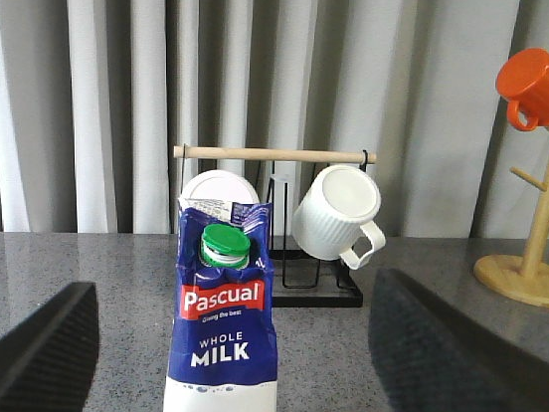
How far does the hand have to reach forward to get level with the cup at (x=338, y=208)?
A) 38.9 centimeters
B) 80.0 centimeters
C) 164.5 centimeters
A) 38.9 centimeters
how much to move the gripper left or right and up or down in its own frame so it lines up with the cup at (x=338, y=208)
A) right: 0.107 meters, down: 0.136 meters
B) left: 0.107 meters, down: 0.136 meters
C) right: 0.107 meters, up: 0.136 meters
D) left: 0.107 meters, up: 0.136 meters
A) right: 0.107 meters, down: 0.136 meters
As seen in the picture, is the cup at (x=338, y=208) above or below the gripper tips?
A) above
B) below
A) above
